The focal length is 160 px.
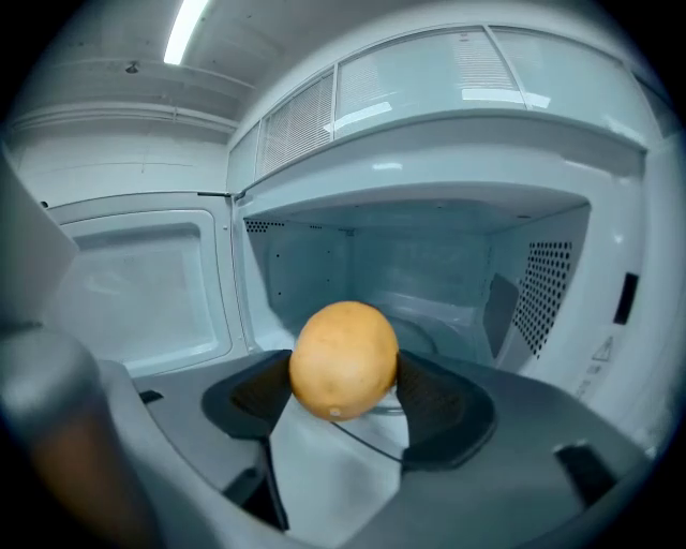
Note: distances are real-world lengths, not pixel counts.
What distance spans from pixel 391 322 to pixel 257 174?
73.88 inches

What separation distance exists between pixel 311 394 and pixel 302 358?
1.9 cm

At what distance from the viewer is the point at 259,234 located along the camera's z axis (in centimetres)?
20.1

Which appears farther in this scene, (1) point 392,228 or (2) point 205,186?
(2) point 205,186

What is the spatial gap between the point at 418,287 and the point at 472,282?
10.7cm

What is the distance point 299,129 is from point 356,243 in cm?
130.0

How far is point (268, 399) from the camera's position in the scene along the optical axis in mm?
61

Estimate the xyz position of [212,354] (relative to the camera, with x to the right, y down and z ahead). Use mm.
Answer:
(-180, 113, 174)

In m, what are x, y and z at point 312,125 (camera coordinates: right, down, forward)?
(-0.227, -1.085, 0.941)

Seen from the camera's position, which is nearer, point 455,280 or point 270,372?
point 270,372

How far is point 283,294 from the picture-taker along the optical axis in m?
0.253

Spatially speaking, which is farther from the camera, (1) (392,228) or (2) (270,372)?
(1) (392,228)

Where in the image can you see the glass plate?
(413, 339)

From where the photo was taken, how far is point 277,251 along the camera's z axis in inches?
9.08

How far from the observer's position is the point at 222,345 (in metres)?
0.184

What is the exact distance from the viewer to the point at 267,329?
9.07 inches

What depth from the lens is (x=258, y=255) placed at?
20.6 centimetres

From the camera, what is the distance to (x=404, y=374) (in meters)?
0.076
